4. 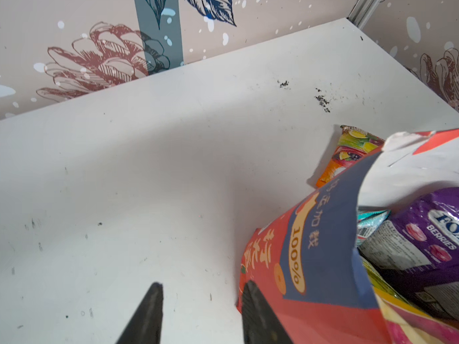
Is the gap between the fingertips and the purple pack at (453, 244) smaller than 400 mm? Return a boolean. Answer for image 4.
true

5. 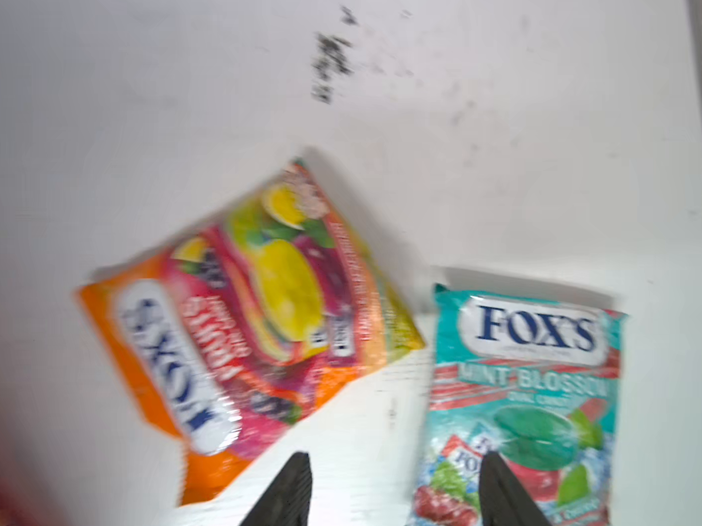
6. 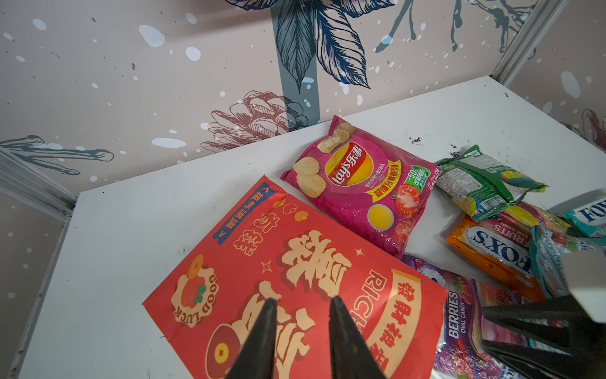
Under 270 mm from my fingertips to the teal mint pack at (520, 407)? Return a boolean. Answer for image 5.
true

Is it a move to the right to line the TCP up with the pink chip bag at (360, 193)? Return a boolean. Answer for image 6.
true

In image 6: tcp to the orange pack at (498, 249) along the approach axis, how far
approximately 188 mm

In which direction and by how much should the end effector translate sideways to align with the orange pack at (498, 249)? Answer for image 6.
right: 308 mm

